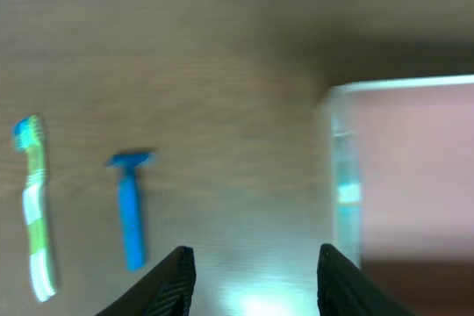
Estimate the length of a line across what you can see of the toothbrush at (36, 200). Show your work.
Actual size ≈ 19.5 cm
Edges: (26, 117), (48, 298)
Apparent size = √((48 − 26)² + (298 − 117)²) = 182 px
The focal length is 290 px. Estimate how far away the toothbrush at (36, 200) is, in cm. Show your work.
Depth = focal length × actual size ÷ apparent size = 290 × 19.5 ÷ 182 = 31.1 cm
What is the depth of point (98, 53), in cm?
29.7
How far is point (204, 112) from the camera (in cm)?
28.5
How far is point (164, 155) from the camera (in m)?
0.289
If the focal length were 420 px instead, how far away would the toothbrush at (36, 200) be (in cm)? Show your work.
Depth = focal length × actual size ÷ apparent size = 420 × 19.5 ÷ 182 = 45.0 cm
